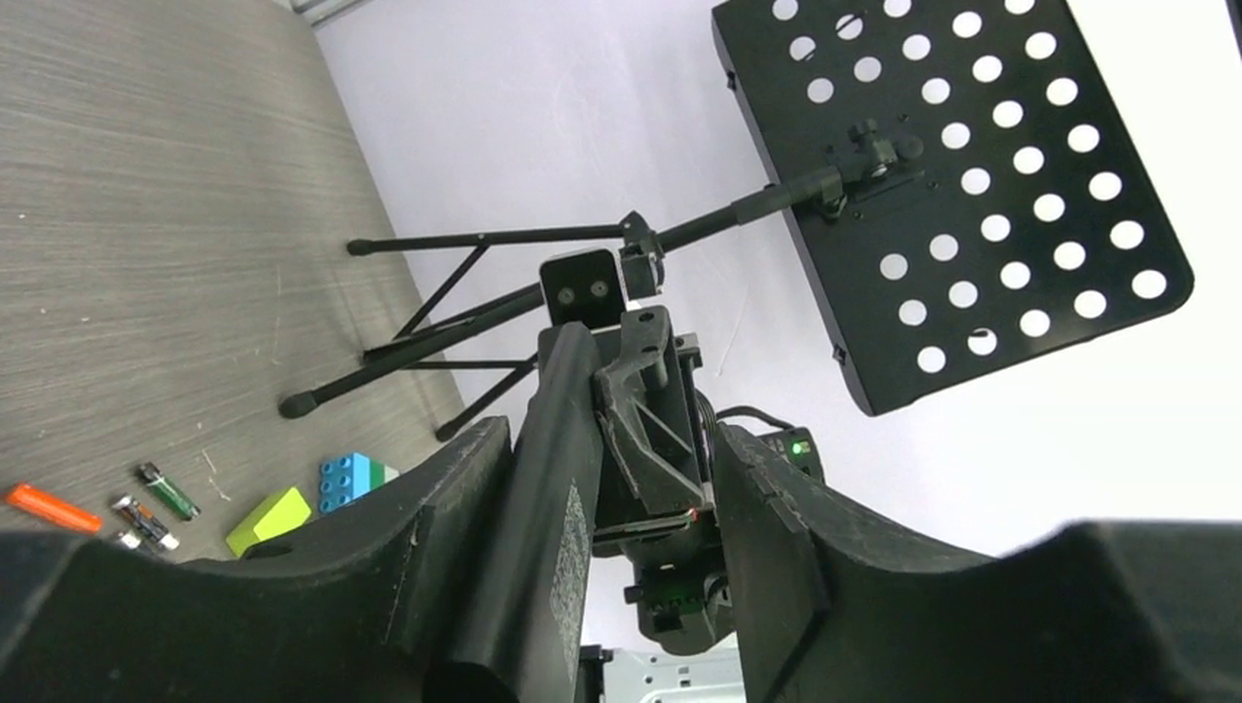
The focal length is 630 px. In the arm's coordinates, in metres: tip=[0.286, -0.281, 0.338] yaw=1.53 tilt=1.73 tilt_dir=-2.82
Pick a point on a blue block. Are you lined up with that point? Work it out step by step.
Blue block: pixel (343, 472)
Where the gripper would land if lowered vertically: left of the picture
Error right in the picture ~ 0.120 m
Error up in the picture ~ 0.282 m
Picture right, in the arm's axes = (cos(yaw), sin(yaw)) = (cos(1.53), sin(1.53)) = (0.041, 0.999)
Picture up, in the arm's axes = (-sin(yaw), cos(yaw)) = (-0.999, 0.041)
Move = error right * picture right + error up * picture up = 0.120 * (0.041, 0.999) + 0.282 * (-0.999, 0.041) = (-0.277, 0.131) m
Goal = tip + move = (0.286, -0.281) + (-0.277, 0.131) = (0.009, -0.150) m
Length of the move = sqrt((-0.277)**2 + 0.131**2) = 0.306 m
Lined up (within 0.02 m)? 0.306 >= 0.02, so no
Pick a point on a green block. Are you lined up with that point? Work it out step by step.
Green block: pixel (281, 511)
Where the gripper would land if lowered vertically: left of the picture
Error right in the picture ~ 0.095 m
Error up in the picture ~ 0.210 m
Picture right, in the arm's axes = (cos(yaw), sin(yaw)) = (cos(1.53), sin(1.53)) = (0.041, 0.999)
Picture up, in the arm's axes = (-sin(yaw), cos(yaw)) = (-0.999, 0.041)
Move = error right * picture right + error up * picture up = 0.095 * (0.041, 0.999) + 0.210 * (-0.999, 0.041) = (-0.206, 0.104) m
Goal = tip + move = (0.286, -0.281) + (-0.206, 0.104) = (0.080, -0.177) m
Length of the move = sqrt((-0.206)**2 + 0.104**2) = 0.231 m
Lined up (within 0.02 m)? 0.231 >= 0.02, so no
